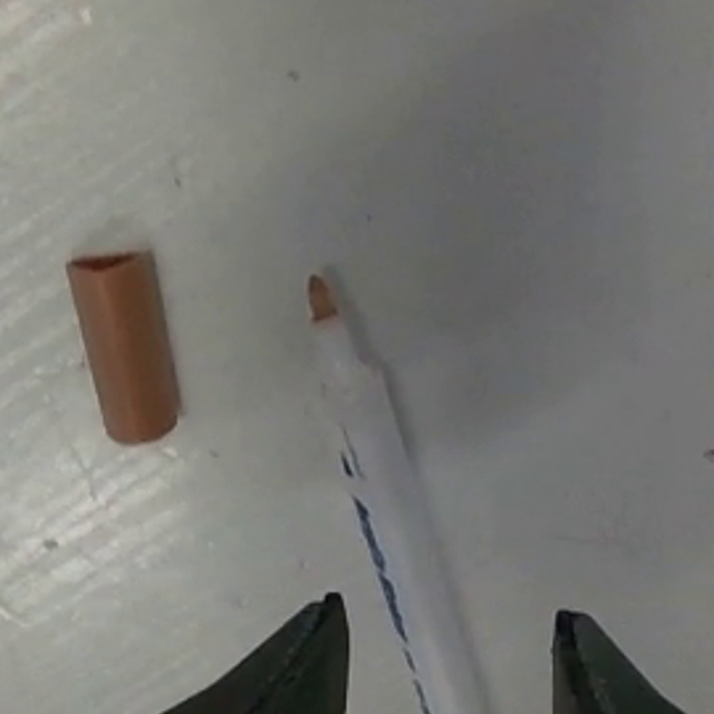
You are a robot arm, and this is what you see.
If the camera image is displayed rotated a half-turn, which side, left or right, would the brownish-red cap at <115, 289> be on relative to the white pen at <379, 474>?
Right.
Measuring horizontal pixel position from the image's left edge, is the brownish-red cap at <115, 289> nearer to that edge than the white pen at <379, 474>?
Yes.
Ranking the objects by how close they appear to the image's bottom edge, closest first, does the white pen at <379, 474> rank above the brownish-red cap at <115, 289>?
Yes.
